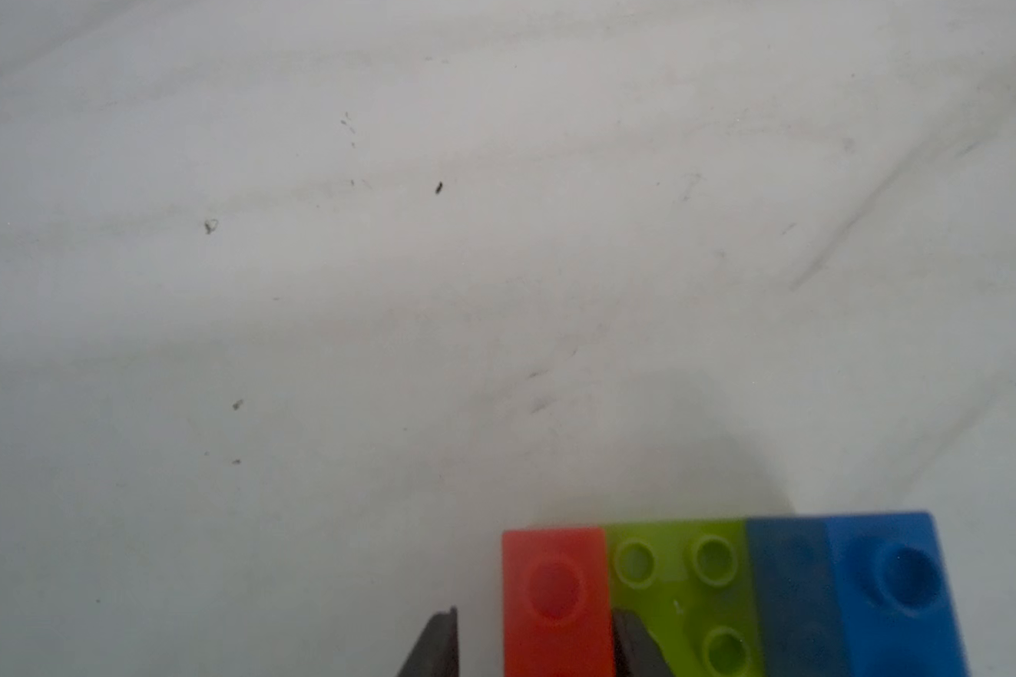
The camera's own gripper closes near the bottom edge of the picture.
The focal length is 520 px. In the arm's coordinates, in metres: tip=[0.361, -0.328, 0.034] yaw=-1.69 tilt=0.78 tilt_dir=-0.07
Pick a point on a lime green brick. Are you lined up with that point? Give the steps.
Lime green brick: pixel (683, 603)
Spot straight below the gripper: (536, 643)
Gap right in the picture ≈ 0.029 m
Gap up in the picture ≈ 0.005 m
Picture right, in the arm's axes = (cos(yaw), sin(yaw)) = (cos(-1.69), sin(-1.69)) = (-0.119, -0.993)
Picture up, in the arm's axes = (-sin(yaw), cos(yaw)) = (0.993, -0.119)
Move = gap right × picture right + gap up × picture up = 0.029 × (-0.119, -0.993) + 0.005 × (0.993, -0.119) = (0.002, -0.029) m
Target = tip + move = (0.361, -0.328) + (0.002, -0.029) = (0.363, -0.357) m
Length of the move = √(0.002² + (-0.029)²) = 0.029 m
Lined up (within 0.02 m)? 0.029 ≥ 0.02, so no
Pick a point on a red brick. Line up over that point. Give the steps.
Red brick: pixel (554, 661)
Spot straight below the gripper: (536, 643)
Gap right in the picture ≈ 0.004 m
Gap up in the picture ≈ 0.002 m
Picture right, in the arm's axes = (cos(yaw), sin(yaw)) = (cos(-1.69), sin(-1.69)) = (-0.119, -0.993)
Picture up, in the arm's axes = (-sin(yaw), cos(yaw)) = (0.993, -0.119)
Move = gap right × picture right + gap up × picture up = 0.004 × (-0.119, -0.993) + 0.002 × (0.993, -0.119) = (0.002, -0.004) m
Target = tip + move = (0.361, -0.328) + (0.002, -0.004) = (0.363, -0.332) m
Length of the move = √(0.002² + (-0.004)²) = 0.004 m
Lined up already (within 0.02 m)? 0.004 < 0.02, so yes
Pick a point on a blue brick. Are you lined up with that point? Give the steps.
Blue brick: pixel (898, 644)
Spot straight below the gripper: (536, 643)
Gap right in the picture ≈ 0.049 m
Gap up in the picture ≈ 0.005 m
Picture right, in the arm's axes = (cos(yaw), sin(yaw)) = (cos(-1.69), sin(-1.69)) = (-0.119, -0.993)
Picture up, in the arm's axes = (-sin(yaw), cos(yaw)) = (0.993, -0.119)
Move = gap right × picture right + gap up × picture up = 0.049 × (-0.119, -0.993) + 0.005 × (0.993, -0.119) = (-0.001, -0.049) m
Target = tip + move = (0.361, -0.328) + (-0.001, -0.049) = (0.360, -0.377) m
Length of the move = √((-0.001)² + (-0.049)²) = 0.049 m
Lined up (within 0.02 m)? 0.049 ≥ 0.02, so no
